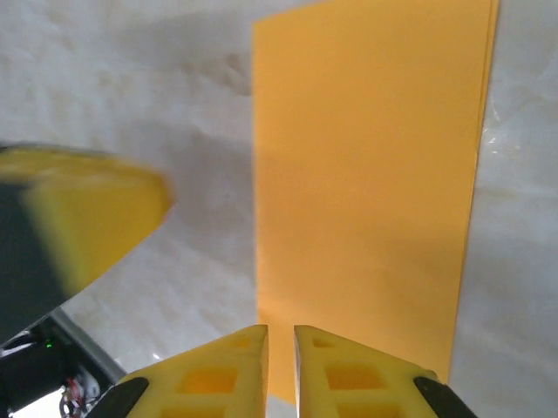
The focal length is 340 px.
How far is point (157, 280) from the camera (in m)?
0.26
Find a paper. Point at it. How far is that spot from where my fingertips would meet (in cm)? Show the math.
Where the fingertips would meet: pixel (281, 342), depth ≈ 9.3 cm
Paper: pixel (375, 174), depth ≈ 14.2 cm
Ahead = object depth − fingertip depth = 14.2 − 9.3 = 4.9 cm
Right of the fingertips ≈ 3.9 cm
Down from the fingertips ≈ -5.1 cm
Total distance = √(ahead² + right² + down²) = √(4.9² + 3.9² + (-5.1)²) = 8.1 cm
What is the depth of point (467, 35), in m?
0.11
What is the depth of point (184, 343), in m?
0.26
